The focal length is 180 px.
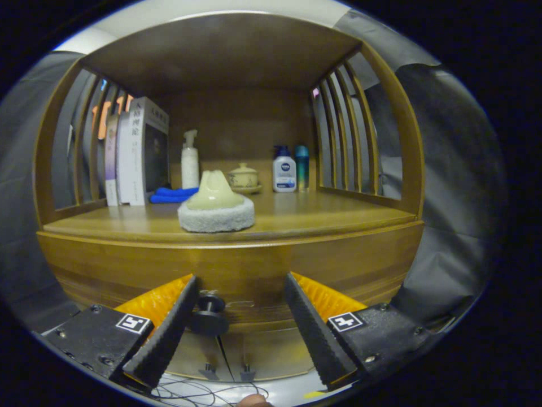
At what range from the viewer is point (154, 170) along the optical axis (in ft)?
1.120

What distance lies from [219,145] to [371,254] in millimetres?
448

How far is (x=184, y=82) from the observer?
1.124 feet

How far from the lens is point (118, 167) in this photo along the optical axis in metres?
0.269

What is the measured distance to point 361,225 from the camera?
0.164m

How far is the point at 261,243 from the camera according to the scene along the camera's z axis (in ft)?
0.462

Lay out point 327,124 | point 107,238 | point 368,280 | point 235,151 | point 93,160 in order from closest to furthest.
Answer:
point 107,238 < point 368,280 < point 93,160 < point 327,124 < point 235,151

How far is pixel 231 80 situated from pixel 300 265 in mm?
519

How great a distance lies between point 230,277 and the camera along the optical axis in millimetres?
138

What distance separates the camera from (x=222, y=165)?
1.525ft

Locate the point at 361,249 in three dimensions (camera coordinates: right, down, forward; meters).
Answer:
(0.092, 0.050, 0.159)

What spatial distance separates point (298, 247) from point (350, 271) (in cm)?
7.3

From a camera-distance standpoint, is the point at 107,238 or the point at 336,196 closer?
the point at 107,238

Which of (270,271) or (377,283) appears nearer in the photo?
(270,271)

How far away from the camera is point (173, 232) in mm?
141

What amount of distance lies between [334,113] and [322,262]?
0.388 metres

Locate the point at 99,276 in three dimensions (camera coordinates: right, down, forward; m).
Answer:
(-0.179, 0.092, 0.111)
